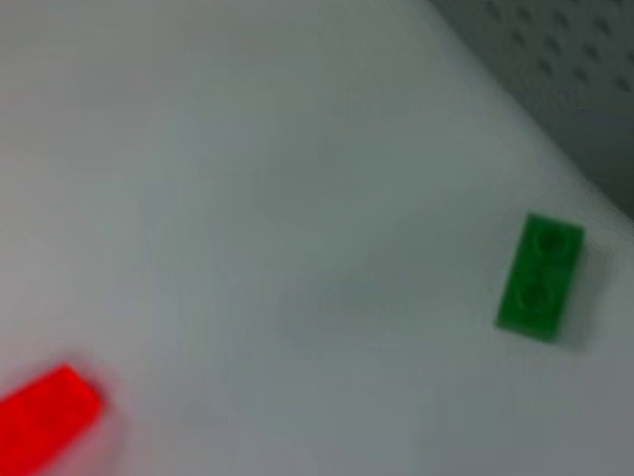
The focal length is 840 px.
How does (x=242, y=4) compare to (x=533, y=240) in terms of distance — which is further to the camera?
(x=242, y=4)

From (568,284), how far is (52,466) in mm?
146

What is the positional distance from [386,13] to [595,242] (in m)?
0.095

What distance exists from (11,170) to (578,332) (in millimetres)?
172

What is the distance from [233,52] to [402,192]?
0.071 metres

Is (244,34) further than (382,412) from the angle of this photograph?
Yes

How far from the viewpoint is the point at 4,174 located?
0.259 metres

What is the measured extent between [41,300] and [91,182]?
0.125ft

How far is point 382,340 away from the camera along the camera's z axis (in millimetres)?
231

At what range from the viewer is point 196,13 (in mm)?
273

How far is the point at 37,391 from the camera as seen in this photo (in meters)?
0.222

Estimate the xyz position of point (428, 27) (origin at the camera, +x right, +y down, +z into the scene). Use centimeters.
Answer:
(3.5, -6.5, 26.3)

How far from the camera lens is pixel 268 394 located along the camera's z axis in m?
0.229

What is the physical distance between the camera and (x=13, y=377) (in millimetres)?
237

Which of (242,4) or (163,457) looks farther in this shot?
(242,4)

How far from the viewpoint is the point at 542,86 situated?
8.63 inches

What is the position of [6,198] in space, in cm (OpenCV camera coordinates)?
(-9.3, -1.2, 25.6)

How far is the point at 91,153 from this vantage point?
0.259m

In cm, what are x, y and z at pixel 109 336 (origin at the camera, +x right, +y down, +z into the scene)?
(-5.8, 2.8, 23.8)

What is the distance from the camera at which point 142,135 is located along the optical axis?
260mm

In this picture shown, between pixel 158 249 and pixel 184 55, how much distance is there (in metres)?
0.065
